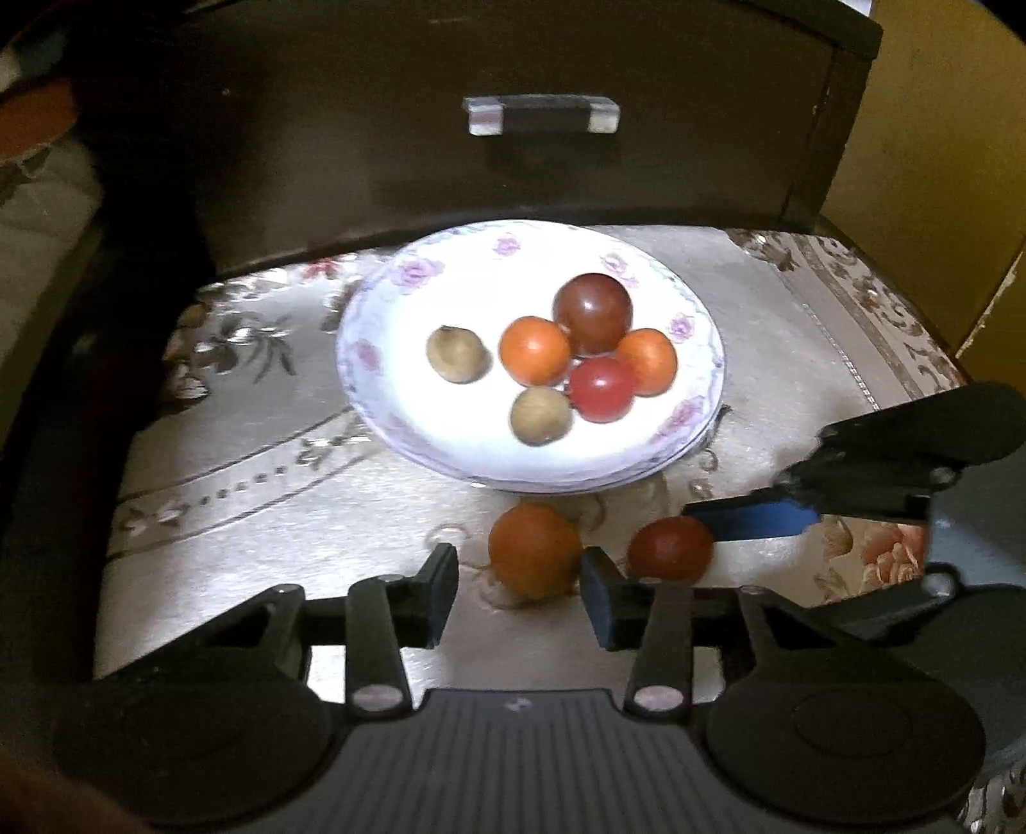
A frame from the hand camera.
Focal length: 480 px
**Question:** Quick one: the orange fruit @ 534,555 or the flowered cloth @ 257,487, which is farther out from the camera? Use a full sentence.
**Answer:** Depth comparison of the flowered cloth @ 257,487 and the orange fruit @ 534,555: the farther is the flowered cloth.

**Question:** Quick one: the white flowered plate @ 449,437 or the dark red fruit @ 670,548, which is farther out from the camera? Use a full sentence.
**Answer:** Depth comparison of the dark red fruit @ 670,548 and the white flowered plate @ 449,437: the farther is the white flowered plate.

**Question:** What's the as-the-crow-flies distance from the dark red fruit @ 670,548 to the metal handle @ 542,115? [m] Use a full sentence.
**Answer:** A straight line from the dark red fruit @ 670,548 to the metal handle @ 542,115 would be 0.239 m long.

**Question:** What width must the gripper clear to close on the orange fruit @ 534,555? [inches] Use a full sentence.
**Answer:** A grasp on the orange fruit @ 534,555 requires a jaw opening of about 1.2 in.

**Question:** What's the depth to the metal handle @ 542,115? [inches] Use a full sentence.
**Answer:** The range from the camera to the metal handle @ 542,115 is 8.9 in.

